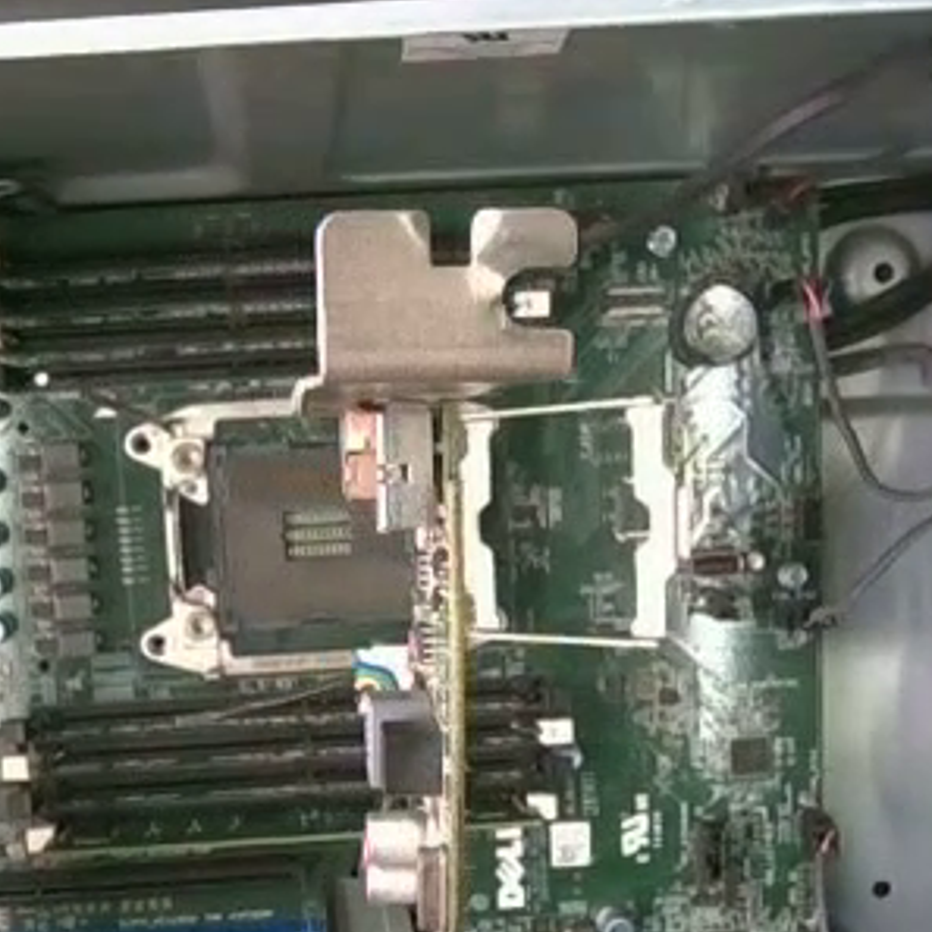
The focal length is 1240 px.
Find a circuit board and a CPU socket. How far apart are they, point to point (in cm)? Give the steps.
Circuit board: at (80, 663), depth ≈ 34.8 cm
CPU socket: at (287, 582), depth ≈ 34.5 cm
Offset in the image plane ≈ 6.3 cm
Depth offset = 34.8 - 34.5 = 0.3 cm
Distance = √(offset in the image plane² + depth offset²) = √(6.3² + 0.3²) = 6.3 cm
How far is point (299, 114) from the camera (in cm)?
26.5
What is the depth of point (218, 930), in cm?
35.8
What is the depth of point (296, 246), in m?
0.334
